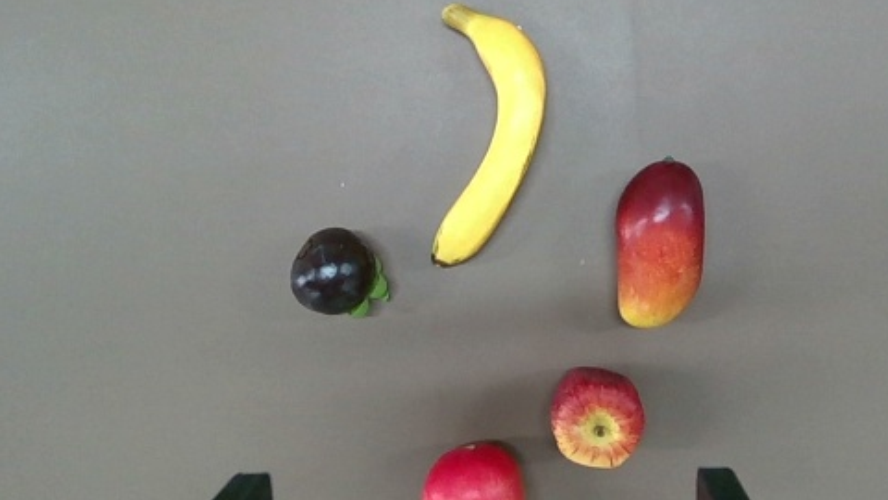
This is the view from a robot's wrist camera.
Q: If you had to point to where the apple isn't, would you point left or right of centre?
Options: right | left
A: left
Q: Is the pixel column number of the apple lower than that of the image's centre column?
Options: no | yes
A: no
